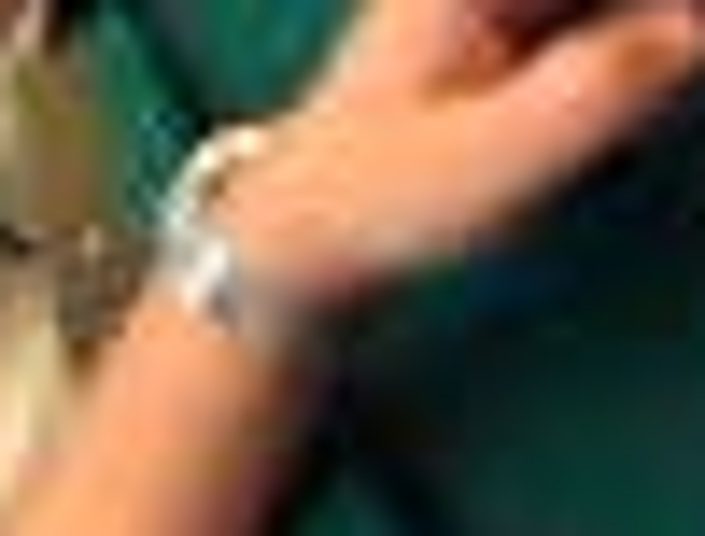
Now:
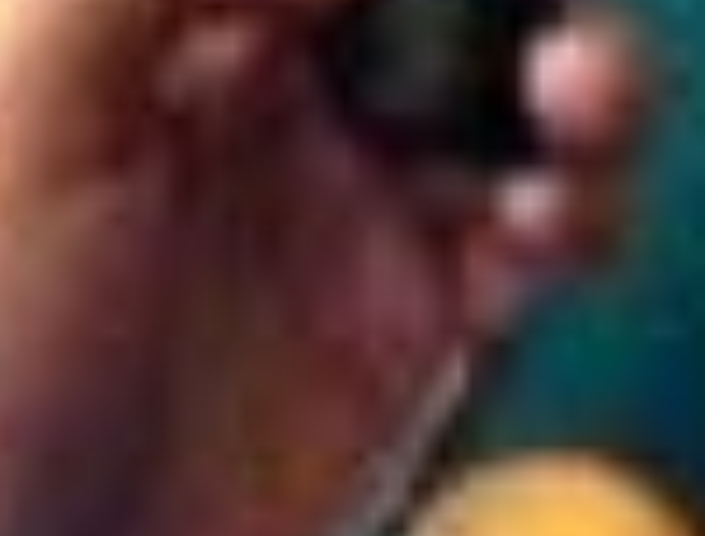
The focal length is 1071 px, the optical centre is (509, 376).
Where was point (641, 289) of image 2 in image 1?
out of view
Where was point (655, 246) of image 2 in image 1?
out of view
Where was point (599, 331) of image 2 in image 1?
out of view
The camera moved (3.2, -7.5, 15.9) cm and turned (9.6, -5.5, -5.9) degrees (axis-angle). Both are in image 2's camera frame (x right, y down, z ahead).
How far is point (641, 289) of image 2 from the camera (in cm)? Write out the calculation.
Match in image 1: out of view, so can't triangulate
Depth by eye ~ 27.3 cm
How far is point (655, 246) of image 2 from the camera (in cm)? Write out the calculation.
Match in image 1: out of view, so can't triangulate
Depth by eye ~ 27.7 cm
